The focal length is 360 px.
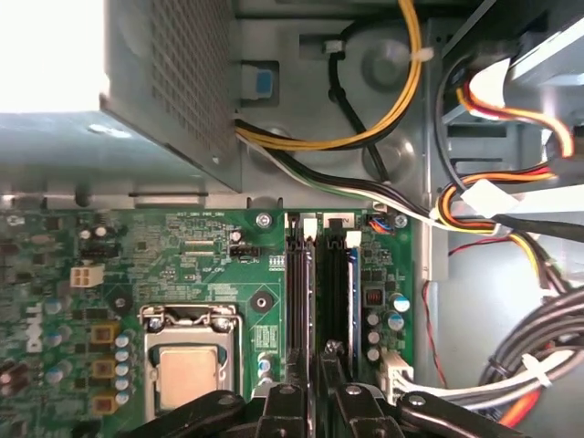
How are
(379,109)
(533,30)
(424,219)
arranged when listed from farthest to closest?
(379,109)
(424,219)
(533,30)

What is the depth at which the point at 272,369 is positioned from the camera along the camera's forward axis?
0.626 feet

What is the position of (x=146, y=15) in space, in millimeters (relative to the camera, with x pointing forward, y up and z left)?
(66, 39, 27)

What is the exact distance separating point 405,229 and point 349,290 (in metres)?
0.049

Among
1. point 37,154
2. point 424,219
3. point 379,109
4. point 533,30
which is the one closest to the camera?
point 37,154

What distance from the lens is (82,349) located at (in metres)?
0.190

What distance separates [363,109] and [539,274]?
11.9 centimetres

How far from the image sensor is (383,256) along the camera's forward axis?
0.193m

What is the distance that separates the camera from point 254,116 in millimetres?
202

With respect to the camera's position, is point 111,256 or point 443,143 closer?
point 443,143

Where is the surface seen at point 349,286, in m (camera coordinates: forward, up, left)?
(0.171, -0.029, -0.027)

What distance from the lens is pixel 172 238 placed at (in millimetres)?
192

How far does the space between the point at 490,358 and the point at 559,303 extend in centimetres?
3.6

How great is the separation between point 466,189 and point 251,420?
10.6 centimetres

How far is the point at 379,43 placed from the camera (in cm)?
20.2

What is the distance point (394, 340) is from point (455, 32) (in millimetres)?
170

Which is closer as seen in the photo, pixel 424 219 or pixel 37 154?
pixel 37 154

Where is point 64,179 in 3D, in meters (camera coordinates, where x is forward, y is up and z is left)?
(0.135, 0.017, 0.085)

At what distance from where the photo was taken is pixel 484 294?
206mm

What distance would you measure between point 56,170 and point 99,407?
139mm

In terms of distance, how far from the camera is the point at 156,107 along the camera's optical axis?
0.071 m

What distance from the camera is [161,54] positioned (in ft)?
0.243
